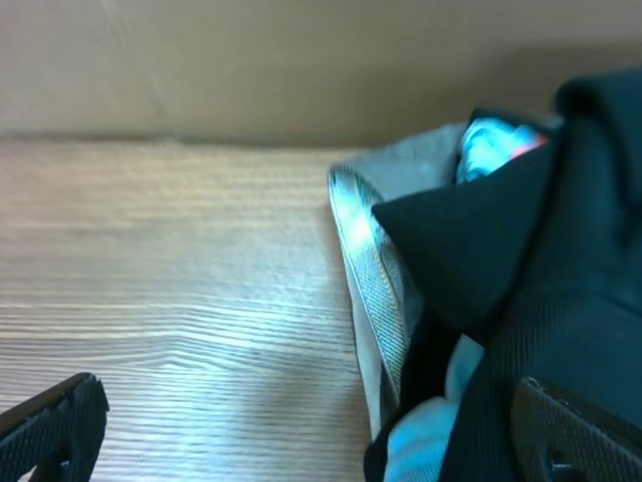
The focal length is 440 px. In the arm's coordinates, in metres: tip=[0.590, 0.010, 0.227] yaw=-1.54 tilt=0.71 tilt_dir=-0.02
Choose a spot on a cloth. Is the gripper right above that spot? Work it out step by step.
Cloth: at (571, 255)
Spot straight below the gripper: (295, 375)
Offset right in the picture ≈ 0.085 m
Offset up in the picture ≈ 0.040 m
Picture right, in the arm's axes = (cos(yaw), sin(yaw)) = (cos(-1.54), sin(-1.54)) = (0.031, -1.000)
Picture up, in the arm's axes = (-sin(yaw), cos(yaw)) = (1.000, 0.031)
Move = offset right × picture right + offset up × picture up = 0.085 × (0.031, -1.000) + 0.040 × (1.000, 0.031) = (0.043, -0.084) m
Target = tip + move = (0.590, 0.010) + (0.043, -0.084) = (0.633, -0.074) m
Distance to move = √(0.043² + (-0.084)²) = 0.094 m
Lined up (within 0.02 m)? 0.094 ≥ 0.02, so no
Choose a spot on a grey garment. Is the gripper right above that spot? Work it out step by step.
Grey garment: at (408, 168)
Spot straight below the gripper: (295, 375)
Offset right in the picture ≈ 0.062 m
Offset up in the picture ≈ 0.114 m
Picture right, in the arm's axes = (cos(yaw), sin(yaw)) = (cos(-1.54), sin(-1.54)) = (0.031, -1.000)
Picture up, in the arm's axes = (-sin(yaw), cos(yaw)) = (1.000, 0.031)
Move = offset right × picture right + offset up × picture up = 0.062 × (0.031, -1.000) + 0.114 × (1.000, 0.031) = (0.116, -0.058) m
Target = tip + move = (0.590, 0.010) + (0.116, -0.058) = (0.706, -0.048) m
Distance to move = √(0.116² + (-0.058)²) = 0.130 m
Lined up (within 0.02 m)? 0.130 ≥ 0.02, so no
